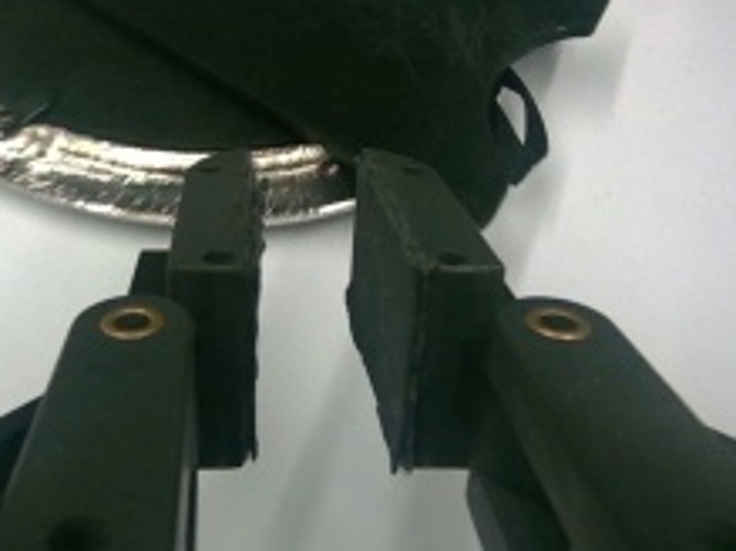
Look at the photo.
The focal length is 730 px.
Assess if the point at (82, 1) is at a larger distance from the camera than the point at (384, 357).

yep

Distance of the point at (189, 283) relative to the point at (495, 498)? A rough figure will do.

around 4 cm

Depth reading at the point at (462, 89)? A rough figure will do.

around 15 cm

What's the camera's distance to the point at (52, 11)? A rough figure will do.

around 17 cm

